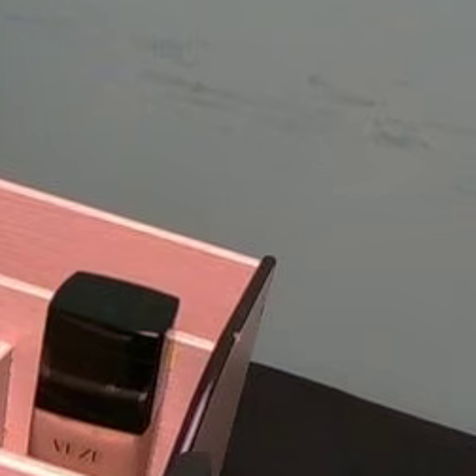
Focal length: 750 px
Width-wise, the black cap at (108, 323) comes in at 3.7 cm.
